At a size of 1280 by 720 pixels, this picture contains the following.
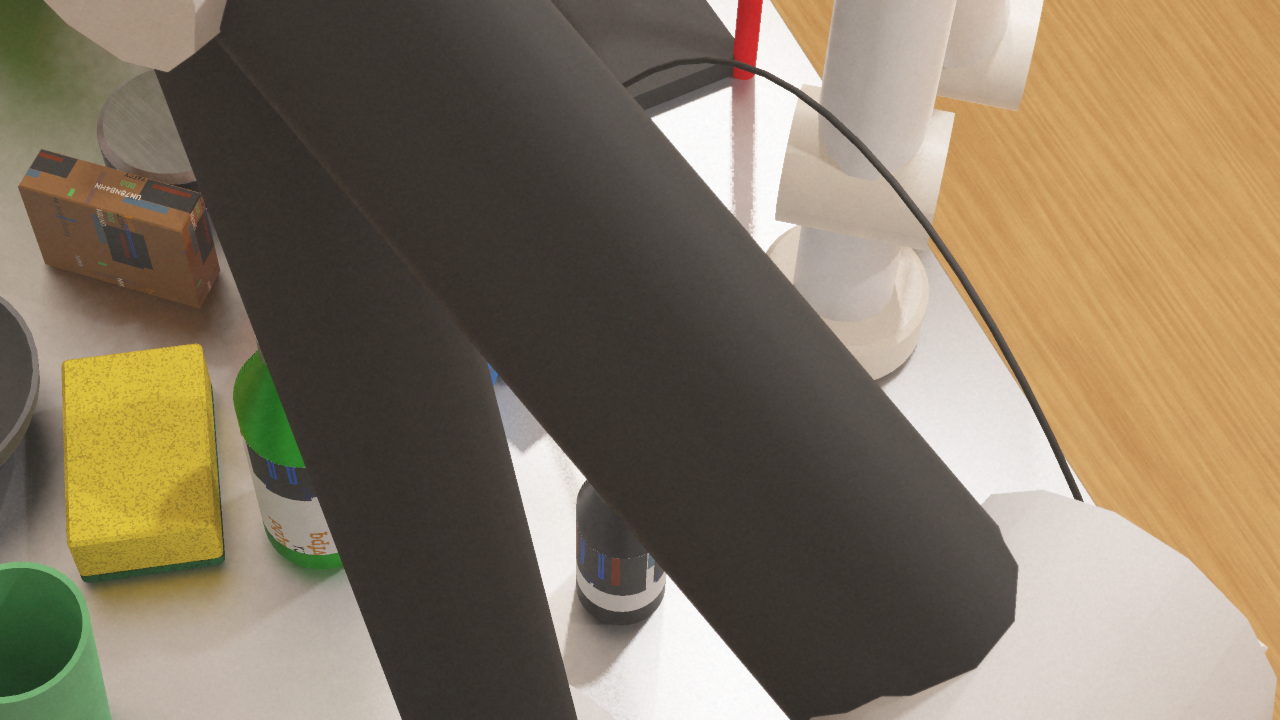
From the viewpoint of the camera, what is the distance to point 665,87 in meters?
1.229

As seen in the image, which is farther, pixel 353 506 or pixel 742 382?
pixel 353 506

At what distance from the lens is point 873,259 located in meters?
1.071

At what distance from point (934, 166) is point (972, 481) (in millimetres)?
183

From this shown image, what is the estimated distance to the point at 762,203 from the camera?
1.201m

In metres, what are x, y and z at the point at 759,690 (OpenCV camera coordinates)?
(0.058, 0.160, 1.038)

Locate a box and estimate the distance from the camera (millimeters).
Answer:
(120, 228), 1110 millimeters

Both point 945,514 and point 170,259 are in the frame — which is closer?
point 945,514

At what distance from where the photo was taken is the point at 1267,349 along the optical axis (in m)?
2.103

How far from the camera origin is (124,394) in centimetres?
107.4

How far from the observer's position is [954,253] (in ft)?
7.080

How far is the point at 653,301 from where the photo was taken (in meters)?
0.460

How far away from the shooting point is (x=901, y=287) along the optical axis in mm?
1129

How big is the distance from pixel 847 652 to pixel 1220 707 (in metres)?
0.083

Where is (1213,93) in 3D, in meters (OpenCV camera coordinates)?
(0.611, -0.284, 2.283)

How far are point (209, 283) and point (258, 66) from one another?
0.691 meters

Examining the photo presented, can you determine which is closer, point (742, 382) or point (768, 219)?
point (742, 382)

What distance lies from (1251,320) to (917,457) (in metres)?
1.738
